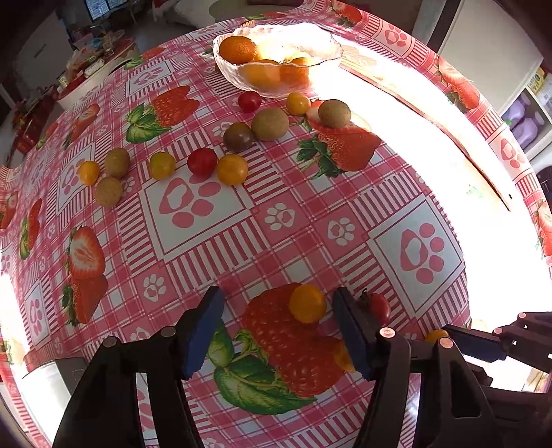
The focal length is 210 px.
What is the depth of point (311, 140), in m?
0.155
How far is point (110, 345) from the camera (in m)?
0.056
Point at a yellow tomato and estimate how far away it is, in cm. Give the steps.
Location: (306, 303)
Edges: (294, 318), (320, 290)
Span in the image = sqrt((320 - 294)^2 + (318 - 290)^2) = 38 px
Real span: about 2.1 cm
Distance from the camera = focal length * real span / span in the image = 210 * 2.1 / 38 = 11.6 cm
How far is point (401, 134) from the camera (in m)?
0.160
